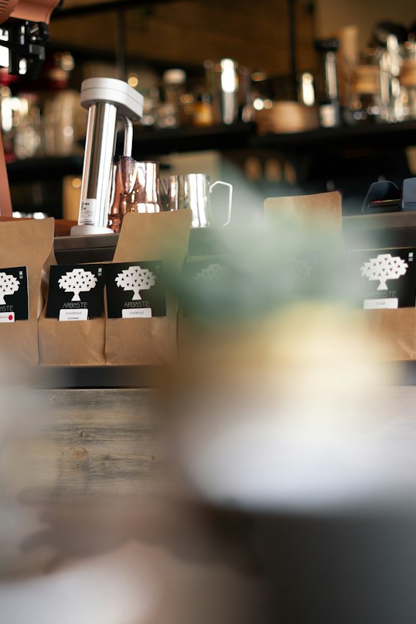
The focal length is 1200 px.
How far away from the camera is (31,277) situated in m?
1.87

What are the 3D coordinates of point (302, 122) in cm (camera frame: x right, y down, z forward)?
(34, -68, 432)

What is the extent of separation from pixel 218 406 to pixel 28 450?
1.06 metres

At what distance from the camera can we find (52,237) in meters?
1.86

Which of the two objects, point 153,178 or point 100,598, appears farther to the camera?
point 153,178

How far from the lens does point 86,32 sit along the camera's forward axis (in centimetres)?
496

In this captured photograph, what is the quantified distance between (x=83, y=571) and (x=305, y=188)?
13.2ft

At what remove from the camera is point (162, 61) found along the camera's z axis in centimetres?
484

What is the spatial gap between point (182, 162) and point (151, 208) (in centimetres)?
286

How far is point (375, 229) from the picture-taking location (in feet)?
5.45

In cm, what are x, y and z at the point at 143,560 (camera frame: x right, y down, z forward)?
(-3, 11, 56)

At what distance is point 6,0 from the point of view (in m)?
2.08

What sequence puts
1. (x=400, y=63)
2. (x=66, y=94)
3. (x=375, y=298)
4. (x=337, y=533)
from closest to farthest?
1. (x=337, y=533)
2. (x=375, y=298)
3. (x=400, y=63)
4. (x=66, y=94)

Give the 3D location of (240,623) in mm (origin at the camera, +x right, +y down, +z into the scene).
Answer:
(13, 126, 501)

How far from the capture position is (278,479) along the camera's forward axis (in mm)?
502

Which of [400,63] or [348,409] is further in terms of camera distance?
[400,63]

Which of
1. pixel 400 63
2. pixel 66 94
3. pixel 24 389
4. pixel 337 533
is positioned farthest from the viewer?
pixel 66 94

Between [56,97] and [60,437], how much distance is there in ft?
11.0

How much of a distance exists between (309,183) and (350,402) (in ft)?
10.0

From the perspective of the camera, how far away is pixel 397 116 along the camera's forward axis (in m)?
4.17

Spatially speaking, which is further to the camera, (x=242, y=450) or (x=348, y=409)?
(x=348, y=409)

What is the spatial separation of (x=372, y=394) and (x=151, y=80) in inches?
137

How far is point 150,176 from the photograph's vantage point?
2.01 meters
